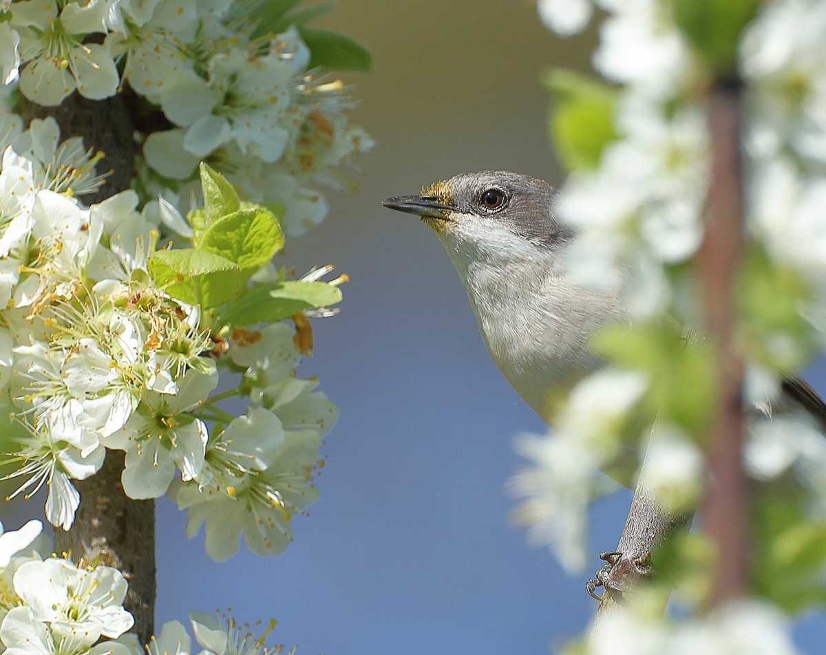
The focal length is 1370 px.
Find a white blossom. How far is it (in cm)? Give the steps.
Position in the image: (252, 486)
Opposite edges: (206, 550), (290, 431)
Apparent size = sqrt((290 - 206)**2 + (550 - 431)**2) = 146 px
Real size ~ 2.4 cm
Distance = focal length * real size / apparent size = 1370 * 2.4 / 146 = 22.5 cm
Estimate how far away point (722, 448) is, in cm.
12.4
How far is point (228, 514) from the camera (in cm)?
22.9
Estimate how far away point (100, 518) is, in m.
0.224
